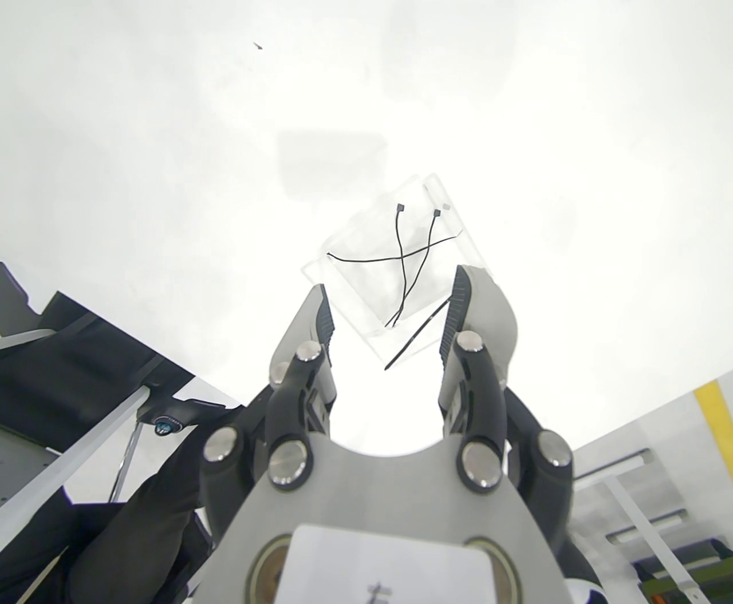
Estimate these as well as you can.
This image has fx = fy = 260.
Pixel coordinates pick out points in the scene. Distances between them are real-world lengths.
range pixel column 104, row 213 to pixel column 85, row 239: 2.8 centimeters
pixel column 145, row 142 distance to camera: 15.7 centimeters
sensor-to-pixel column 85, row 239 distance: 18.0 centimeters
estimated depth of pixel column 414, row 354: 22.7 centimeters
